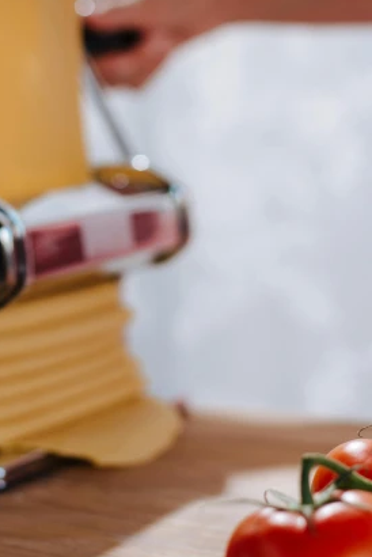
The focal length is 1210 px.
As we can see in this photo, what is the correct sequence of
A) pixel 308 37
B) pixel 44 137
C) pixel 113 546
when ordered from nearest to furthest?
pixel 113 546
pixel 44 137
pixel 308 37

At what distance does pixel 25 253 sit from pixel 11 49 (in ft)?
0.60

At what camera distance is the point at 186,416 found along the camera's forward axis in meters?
1.09

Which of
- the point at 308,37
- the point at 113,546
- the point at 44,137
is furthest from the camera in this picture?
the point at 308,37

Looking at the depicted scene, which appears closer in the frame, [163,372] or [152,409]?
[152,409]

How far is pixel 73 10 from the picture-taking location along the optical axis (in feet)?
3.39

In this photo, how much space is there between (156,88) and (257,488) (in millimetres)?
998

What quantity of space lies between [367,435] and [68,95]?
381mm

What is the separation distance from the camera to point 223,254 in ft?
5.86

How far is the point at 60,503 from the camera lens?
2.79ft

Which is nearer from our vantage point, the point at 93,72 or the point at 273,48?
the point at 93,72

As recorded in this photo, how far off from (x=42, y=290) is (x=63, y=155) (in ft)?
0.42

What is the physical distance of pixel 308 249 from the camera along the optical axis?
173cm

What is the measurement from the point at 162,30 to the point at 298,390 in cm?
76

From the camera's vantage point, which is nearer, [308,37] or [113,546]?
[113,546]

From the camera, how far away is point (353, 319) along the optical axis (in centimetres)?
172

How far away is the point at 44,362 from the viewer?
0.95m

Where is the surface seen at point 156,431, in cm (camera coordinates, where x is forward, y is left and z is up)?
(100, 2, -12)

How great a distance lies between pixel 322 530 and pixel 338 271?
1216 millimetres

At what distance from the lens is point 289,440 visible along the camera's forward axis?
99cm

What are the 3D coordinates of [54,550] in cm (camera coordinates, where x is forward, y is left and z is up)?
(75, 8, -17)

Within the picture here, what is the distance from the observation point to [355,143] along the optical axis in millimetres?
1657

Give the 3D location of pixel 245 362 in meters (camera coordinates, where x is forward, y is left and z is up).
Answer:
(1.82, -0.09, -0.12)
